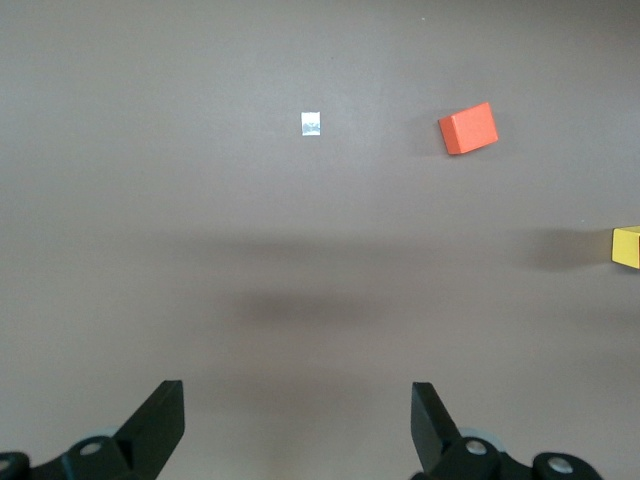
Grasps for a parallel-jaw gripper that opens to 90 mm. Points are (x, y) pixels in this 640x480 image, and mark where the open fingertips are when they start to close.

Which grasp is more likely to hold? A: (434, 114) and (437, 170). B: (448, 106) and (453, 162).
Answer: B

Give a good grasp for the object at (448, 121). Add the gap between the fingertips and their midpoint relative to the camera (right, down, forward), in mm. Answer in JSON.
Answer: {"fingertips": [[452, 163], [476, 96]], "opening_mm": 89, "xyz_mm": [185, -149, 505]}

